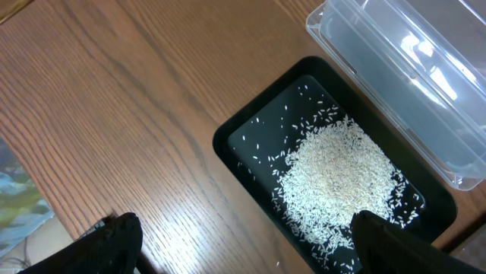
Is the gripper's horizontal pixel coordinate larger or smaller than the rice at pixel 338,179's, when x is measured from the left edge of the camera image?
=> Smaller.
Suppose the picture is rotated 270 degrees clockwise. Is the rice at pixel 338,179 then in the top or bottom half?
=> Top.
